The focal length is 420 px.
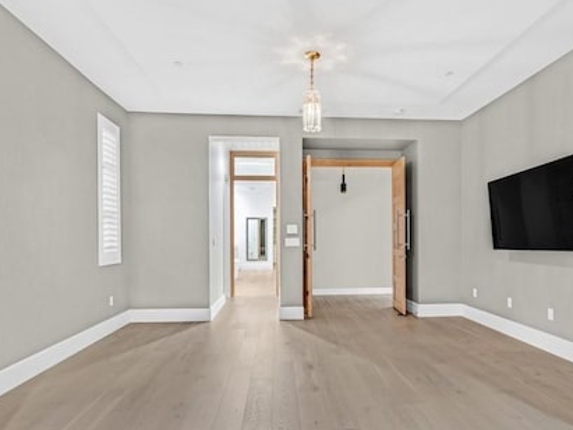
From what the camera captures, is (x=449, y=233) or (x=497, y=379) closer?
(x=497, y=379)

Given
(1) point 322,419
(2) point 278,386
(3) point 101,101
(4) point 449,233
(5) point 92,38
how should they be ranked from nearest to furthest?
(1) point 322,419
(2) point 278,386
(5) point 92,38
(3) point 101,101
(4) point 449,233

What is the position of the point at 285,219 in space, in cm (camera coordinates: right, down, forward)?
(-1, 8, 596)

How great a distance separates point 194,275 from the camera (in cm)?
588

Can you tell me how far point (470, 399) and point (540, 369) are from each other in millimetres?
1105

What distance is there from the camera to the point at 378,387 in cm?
311

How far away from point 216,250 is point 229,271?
1.61 m

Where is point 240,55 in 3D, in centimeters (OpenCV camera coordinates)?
(-42, -148, 403)

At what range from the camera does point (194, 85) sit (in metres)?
4.88

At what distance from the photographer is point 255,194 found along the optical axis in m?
14.9

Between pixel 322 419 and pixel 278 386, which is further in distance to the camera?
pixel 278 386

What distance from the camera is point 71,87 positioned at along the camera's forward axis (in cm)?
440

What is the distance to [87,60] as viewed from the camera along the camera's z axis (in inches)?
169

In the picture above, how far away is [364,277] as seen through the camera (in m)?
8.71

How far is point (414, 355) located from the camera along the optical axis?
13.0ft

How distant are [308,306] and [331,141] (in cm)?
245

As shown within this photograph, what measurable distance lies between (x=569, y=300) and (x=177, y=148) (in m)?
5.00

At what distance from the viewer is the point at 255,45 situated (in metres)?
3.82

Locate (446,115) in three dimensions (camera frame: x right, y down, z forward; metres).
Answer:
(2.28, -1.40, 5.88)

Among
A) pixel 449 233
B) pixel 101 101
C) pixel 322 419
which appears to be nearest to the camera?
pixel 322 419

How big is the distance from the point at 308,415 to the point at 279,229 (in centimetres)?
340

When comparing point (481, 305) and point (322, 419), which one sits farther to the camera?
point (481, 305)

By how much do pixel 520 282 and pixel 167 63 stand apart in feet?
14.4
